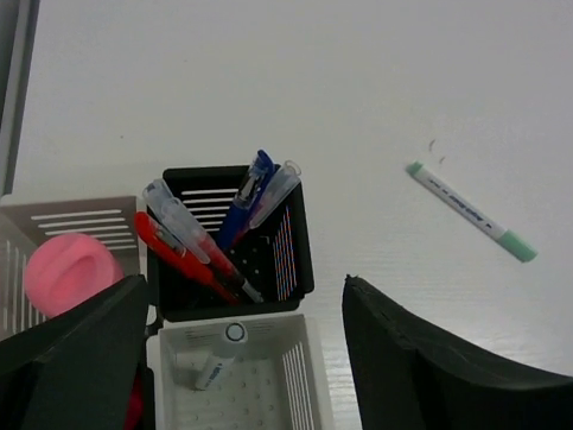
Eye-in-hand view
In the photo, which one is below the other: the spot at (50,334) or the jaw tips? The spot at (50,334)
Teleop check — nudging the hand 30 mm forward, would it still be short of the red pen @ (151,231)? Yes
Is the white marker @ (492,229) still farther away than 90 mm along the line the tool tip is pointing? Yes
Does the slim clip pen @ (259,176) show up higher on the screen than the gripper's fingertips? Yes
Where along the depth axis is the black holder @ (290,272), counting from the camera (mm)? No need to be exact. 275
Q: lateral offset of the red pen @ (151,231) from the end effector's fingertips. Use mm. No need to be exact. 47 left
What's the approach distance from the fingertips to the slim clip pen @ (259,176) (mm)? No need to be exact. 105
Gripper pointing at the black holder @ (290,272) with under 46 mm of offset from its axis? No
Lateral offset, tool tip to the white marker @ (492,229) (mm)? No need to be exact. 198 right
